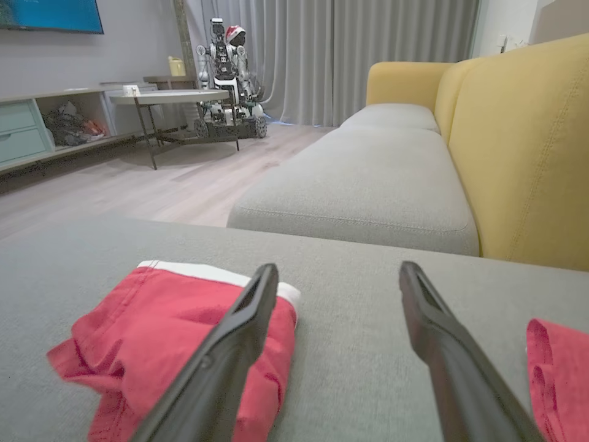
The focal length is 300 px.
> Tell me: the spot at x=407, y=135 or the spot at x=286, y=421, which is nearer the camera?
The spot at x=286, y=421.
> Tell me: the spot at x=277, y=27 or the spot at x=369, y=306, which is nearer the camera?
The spot at x=369, y=306.
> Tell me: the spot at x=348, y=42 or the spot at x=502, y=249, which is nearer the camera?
The spot at x=502, y=249.
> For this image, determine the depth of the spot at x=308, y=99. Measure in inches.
143.9 inches.
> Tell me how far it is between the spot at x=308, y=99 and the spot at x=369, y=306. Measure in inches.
144.9 inches.
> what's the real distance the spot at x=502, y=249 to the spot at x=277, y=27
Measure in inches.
147.1 inches.
